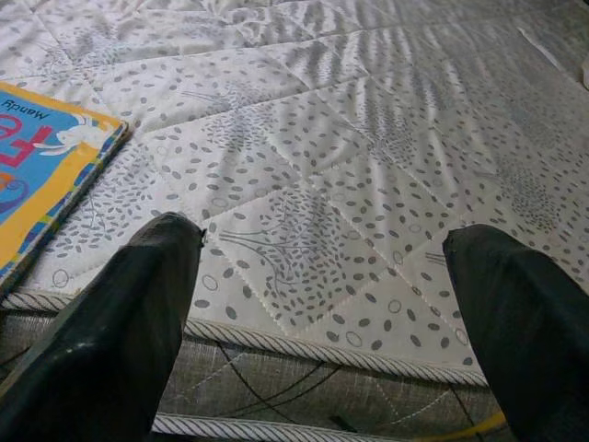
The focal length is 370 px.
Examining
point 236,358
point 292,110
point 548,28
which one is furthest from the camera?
point 548,28

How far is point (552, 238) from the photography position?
35.5 centimetres

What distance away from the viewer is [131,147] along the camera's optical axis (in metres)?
0.290

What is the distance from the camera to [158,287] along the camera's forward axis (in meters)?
0.071

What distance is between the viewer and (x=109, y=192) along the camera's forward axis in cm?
25.9

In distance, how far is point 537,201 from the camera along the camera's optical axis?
0.388 m

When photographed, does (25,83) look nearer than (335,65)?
Yes

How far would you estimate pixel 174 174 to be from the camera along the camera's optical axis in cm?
28.3

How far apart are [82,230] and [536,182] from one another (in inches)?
17.28

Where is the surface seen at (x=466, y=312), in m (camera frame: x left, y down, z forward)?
(-0.043, 0.023, 0.093)

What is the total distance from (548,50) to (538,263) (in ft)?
2.872

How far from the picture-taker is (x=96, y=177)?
10.40 inches

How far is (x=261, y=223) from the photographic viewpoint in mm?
274

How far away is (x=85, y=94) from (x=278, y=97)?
174 millimetres

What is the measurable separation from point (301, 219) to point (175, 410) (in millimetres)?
151

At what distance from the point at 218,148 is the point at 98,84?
12.4 cm

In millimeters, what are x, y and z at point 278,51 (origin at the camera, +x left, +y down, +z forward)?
(19, -198, 441)

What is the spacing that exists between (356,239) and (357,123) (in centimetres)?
15.3

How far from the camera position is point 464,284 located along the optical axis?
93mm

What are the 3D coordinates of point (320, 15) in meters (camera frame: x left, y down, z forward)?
(-0.038, -0.294, 0.539)

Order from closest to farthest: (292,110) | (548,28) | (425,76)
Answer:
(292,110) < (425,76) < (548,28)

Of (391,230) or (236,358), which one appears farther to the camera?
(391,230)

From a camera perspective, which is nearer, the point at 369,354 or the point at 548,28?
the point at 369,354
